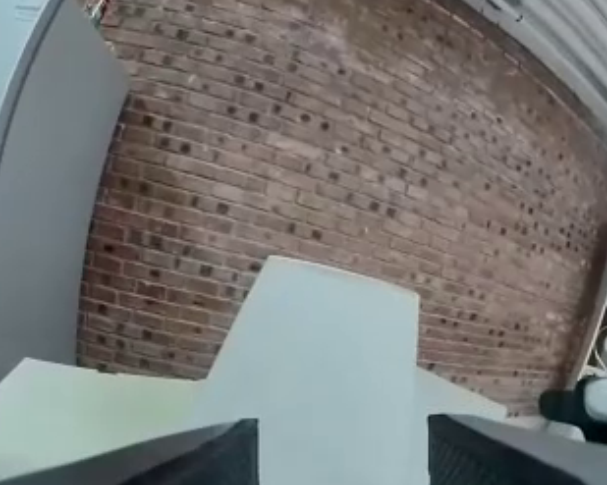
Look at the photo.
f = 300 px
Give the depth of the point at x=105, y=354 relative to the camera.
About 1.06 m
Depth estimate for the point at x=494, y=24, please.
About 1.28 m
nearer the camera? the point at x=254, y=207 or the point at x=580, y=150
The point at x=254, y=207
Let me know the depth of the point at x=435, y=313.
About 1.32 m
